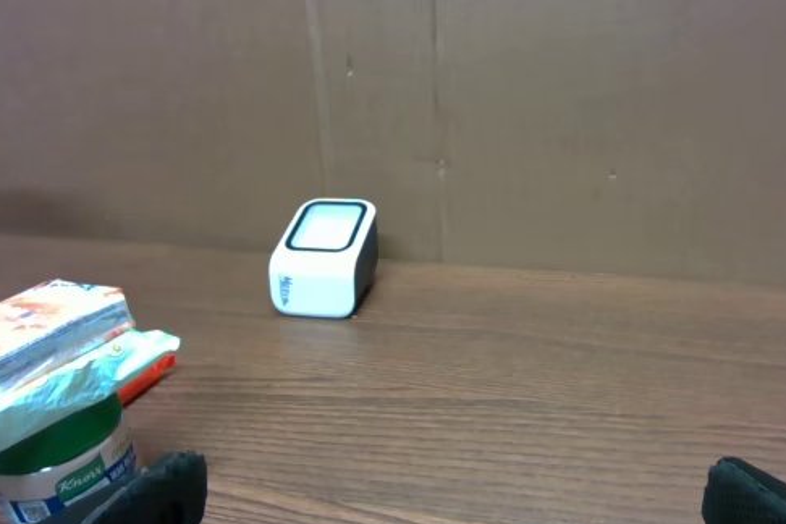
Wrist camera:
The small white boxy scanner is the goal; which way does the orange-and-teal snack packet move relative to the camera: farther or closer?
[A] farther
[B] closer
[A] farther
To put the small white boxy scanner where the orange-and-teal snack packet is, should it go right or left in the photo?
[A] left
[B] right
[A] left
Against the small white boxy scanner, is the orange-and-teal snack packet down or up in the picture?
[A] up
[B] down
[B] down
